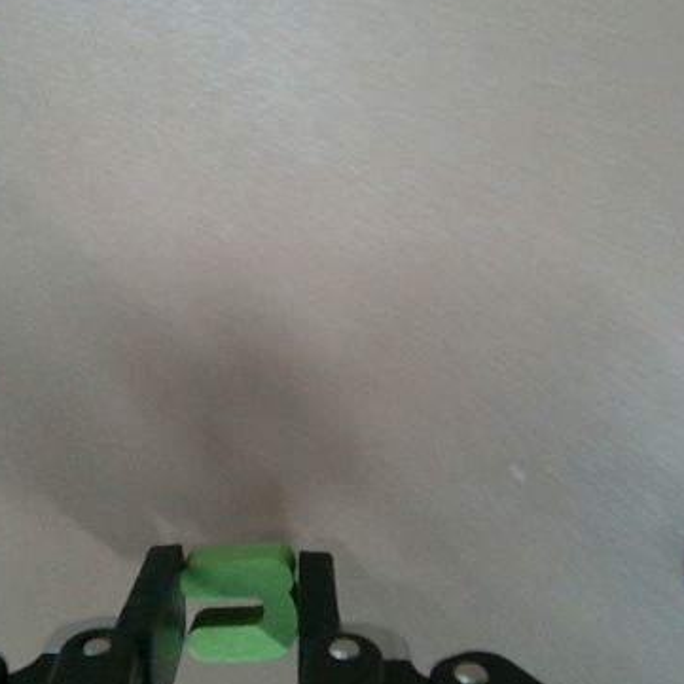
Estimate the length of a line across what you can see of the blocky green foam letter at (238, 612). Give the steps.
True span ≈ 2.5 cm
Opposite edges: (238, 546), (238, 662)
Span in the image = 662 - 546 = 116 px
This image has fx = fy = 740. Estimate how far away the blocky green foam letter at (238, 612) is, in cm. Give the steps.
Distance = focal length · true span / span in the image = 740 · 2.5 / 116 = 15.9 cm
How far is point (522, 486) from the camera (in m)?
0.17
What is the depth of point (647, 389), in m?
0.16
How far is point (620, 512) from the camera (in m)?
0.17
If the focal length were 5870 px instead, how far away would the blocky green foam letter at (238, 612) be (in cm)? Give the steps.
Distance = focal length · true span / span in the image = 5870 · 2.5 / 116 = 126.5 cm
